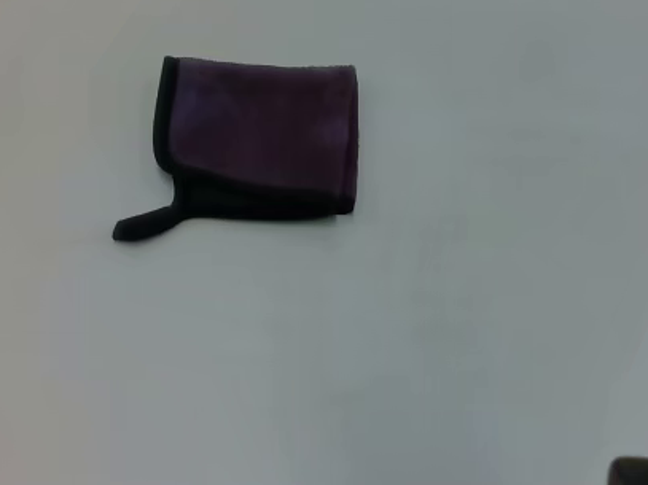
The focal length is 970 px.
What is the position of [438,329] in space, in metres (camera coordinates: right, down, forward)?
(0.063, 0.048, 0.528)

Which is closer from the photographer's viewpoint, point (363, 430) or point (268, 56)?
point (363, 430)

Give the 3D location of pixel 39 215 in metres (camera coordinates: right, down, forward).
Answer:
(-0.162, -0.015, 0.559)

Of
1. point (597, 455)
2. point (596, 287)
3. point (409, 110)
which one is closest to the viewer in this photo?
point (597, 455)

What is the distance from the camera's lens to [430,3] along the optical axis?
26.15 inches

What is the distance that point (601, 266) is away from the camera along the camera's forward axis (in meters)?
0.55

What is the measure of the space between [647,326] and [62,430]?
1.038ft

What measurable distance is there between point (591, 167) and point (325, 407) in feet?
0.75

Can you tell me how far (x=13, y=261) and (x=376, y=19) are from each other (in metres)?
0.28

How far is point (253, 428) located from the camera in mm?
494

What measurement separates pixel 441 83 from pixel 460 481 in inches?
10.44

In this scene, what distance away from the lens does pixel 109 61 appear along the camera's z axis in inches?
24.61

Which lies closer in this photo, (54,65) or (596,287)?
(596,287)

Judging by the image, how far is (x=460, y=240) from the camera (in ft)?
1.84

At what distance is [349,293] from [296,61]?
0.18m

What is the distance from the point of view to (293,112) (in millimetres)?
590

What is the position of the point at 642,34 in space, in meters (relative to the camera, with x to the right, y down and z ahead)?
(0.216, -0.141, 0.656)

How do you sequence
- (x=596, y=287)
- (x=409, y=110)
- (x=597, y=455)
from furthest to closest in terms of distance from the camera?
(x=409, y=110), (x=596, y=287), (x=597, y=455)

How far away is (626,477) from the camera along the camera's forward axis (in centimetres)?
11.7

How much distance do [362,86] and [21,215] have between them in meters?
0.22

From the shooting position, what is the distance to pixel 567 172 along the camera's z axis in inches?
23.21

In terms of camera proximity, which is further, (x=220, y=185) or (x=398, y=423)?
(x=220, y=185)

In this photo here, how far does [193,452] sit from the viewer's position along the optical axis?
486 mm
